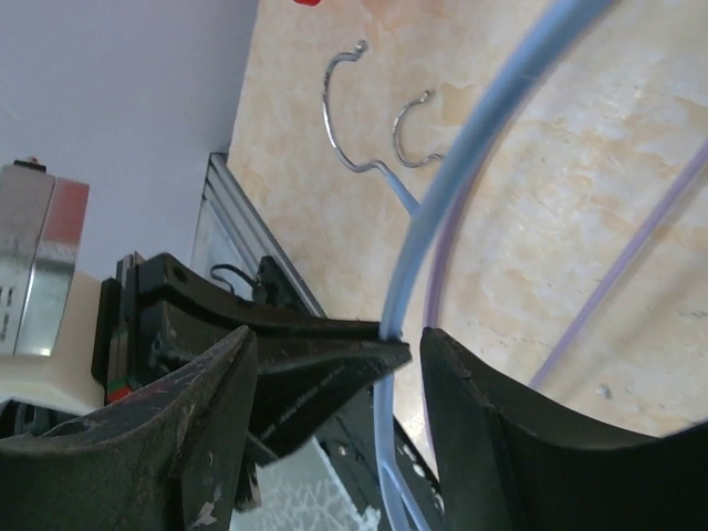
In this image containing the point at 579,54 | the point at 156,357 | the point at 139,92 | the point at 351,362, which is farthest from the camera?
the point at 139,92

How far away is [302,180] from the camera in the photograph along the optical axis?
1.621 feet

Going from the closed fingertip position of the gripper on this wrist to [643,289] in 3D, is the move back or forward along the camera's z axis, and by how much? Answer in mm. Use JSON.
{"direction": "forward", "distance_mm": 92}

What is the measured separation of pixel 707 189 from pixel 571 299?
8.7 cm

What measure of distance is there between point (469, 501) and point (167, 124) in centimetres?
64.0

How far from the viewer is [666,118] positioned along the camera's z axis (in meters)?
0.23

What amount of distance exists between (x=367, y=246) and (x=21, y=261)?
0.32 m

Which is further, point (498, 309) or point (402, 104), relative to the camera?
point (402, 104)

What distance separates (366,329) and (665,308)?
0.15m

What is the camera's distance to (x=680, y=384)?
23.1cm

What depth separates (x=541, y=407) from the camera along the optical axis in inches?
3.30

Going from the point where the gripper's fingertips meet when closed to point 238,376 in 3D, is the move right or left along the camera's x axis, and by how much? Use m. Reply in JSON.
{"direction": "left", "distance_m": 0.025}

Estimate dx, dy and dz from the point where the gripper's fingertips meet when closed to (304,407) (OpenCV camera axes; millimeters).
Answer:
(-18, 43, 67)

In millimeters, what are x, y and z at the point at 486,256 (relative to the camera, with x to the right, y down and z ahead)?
(88, -6, 318)

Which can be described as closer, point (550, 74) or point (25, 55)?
point (550, 74)

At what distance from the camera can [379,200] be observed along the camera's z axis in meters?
0.40

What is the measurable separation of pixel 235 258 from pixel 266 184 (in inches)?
5.23

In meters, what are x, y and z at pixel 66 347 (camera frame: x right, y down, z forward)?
(-0.088, 0.025, 0.146)

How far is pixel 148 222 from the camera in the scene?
0.71 metres

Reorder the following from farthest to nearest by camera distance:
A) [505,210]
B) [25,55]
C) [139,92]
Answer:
1. [139,92]
2. [25,55]
3. [505,210]

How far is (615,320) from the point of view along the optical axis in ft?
0.83

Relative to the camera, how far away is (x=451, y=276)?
34.4 centimetres

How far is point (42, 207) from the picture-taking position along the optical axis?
0.13 meters

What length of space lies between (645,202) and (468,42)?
154 mm

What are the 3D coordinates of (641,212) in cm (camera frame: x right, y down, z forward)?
(14.4, -2.6, 23.8)

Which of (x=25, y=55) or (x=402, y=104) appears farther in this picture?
(x=25, y=55)

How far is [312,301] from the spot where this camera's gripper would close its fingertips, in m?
0.36
